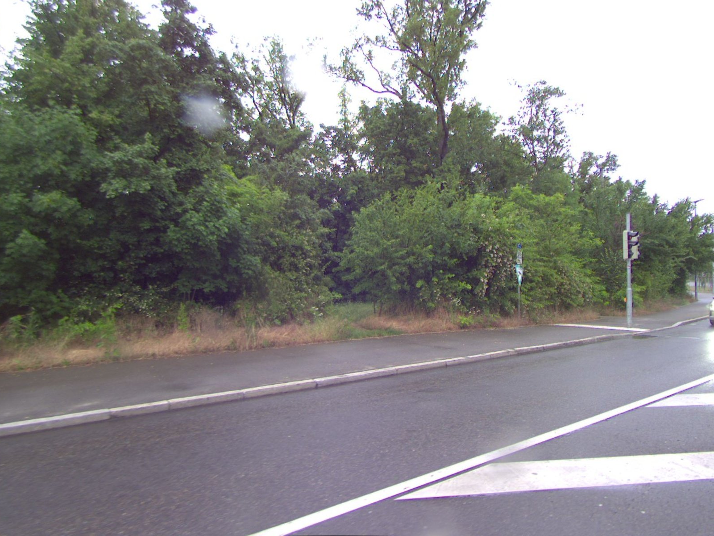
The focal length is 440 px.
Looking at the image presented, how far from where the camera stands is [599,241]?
22050 mm

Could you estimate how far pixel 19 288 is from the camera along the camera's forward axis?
966 centimetres

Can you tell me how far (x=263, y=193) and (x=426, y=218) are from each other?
17.7 ft

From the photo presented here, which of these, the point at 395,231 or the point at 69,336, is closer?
the point at 69,336

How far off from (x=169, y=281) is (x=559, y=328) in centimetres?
1136

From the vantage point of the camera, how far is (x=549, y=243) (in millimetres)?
17969

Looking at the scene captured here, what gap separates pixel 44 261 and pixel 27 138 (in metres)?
2.61

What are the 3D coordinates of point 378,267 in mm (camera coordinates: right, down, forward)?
(690, -12, 14321)

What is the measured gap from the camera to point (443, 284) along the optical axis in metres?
15.0

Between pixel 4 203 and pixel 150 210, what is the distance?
2.84 metres

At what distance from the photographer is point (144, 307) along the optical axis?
1091 centimetres

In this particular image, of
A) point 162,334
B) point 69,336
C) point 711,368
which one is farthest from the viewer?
point 162,334

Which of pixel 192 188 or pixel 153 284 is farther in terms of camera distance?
pixel 153 284

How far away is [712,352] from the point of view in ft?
31.0

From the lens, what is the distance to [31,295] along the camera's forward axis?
975cm

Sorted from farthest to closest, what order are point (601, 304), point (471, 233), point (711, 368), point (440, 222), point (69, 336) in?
point (601, 304) > point (471, 233) > point (440, 222) > point (69, 336) > point (711, 368)

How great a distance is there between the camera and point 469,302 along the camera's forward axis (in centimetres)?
1567

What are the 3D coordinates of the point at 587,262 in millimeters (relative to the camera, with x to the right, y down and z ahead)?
(11758, -253, 22901)

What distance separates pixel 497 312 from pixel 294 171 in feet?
28.8

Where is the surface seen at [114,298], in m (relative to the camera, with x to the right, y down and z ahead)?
(-5.90, 0.71, 10.42)

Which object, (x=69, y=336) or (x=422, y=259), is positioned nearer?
(x=69, y=336)

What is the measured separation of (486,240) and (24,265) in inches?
499

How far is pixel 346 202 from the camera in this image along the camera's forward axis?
3182 centimetres
